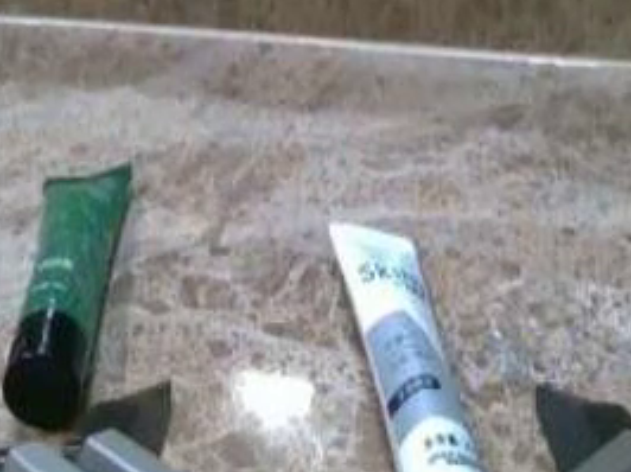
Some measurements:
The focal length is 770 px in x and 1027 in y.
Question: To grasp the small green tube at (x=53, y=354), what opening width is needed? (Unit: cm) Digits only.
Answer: 2.5

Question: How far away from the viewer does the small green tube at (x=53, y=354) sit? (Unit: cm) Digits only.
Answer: 24.1

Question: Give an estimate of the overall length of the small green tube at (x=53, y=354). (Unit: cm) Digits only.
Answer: 8.9

